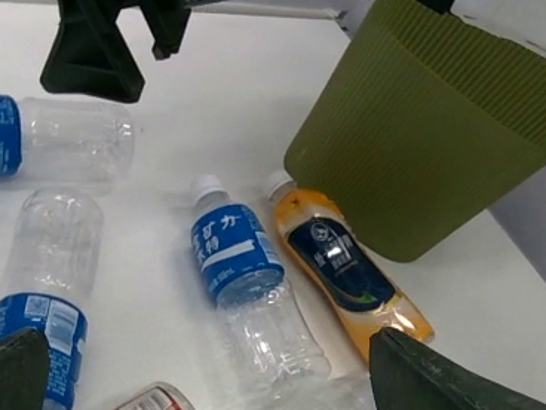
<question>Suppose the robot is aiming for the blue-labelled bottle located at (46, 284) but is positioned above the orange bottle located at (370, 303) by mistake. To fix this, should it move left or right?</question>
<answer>left</answer>
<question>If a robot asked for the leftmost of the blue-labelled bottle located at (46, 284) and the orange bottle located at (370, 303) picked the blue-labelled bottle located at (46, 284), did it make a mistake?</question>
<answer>no</answer>
